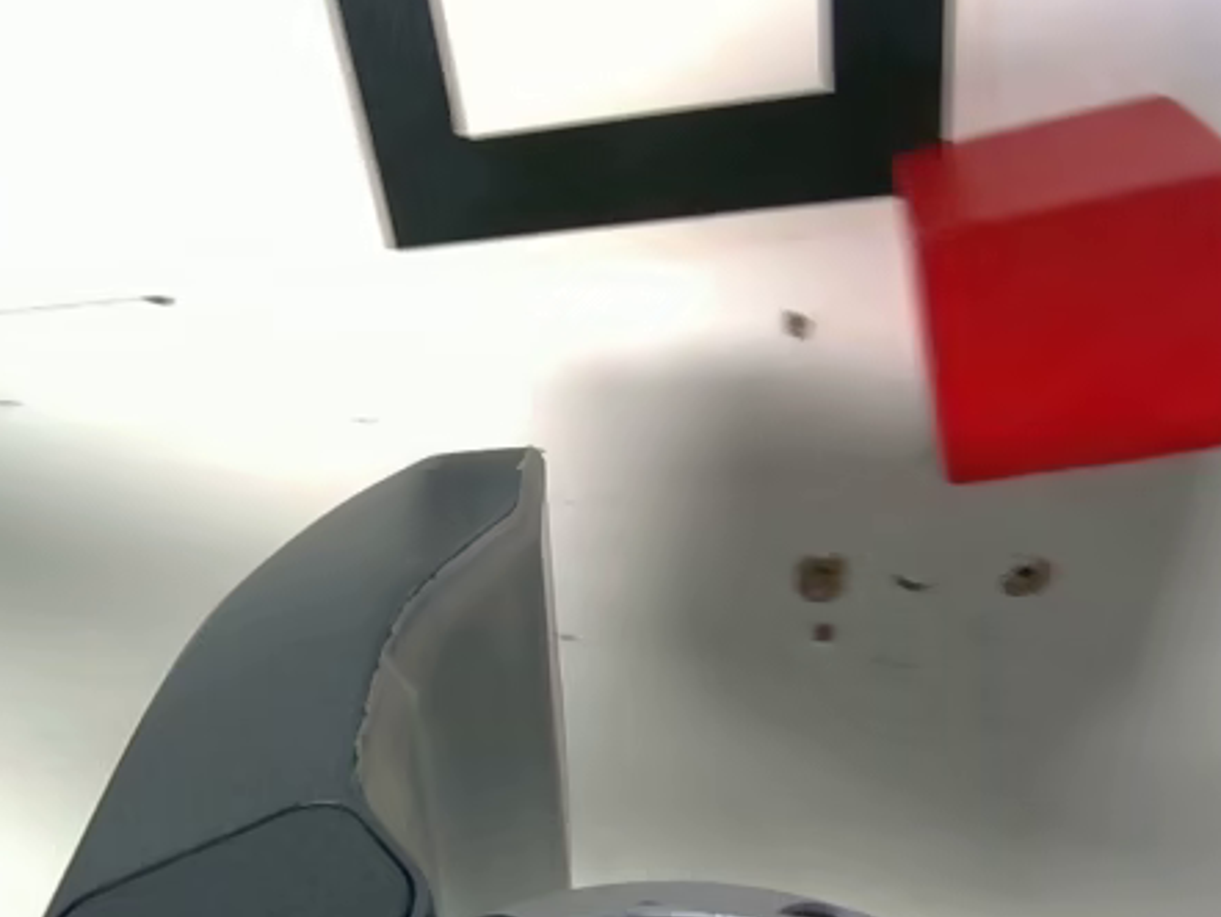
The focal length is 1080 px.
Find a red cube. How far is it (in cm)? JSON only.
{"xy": [1075, 283], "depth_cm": 14.5}
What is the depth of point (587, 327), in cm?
20.3
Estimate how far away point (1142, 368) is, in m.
0.151
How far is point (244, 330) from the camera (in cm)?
21.9
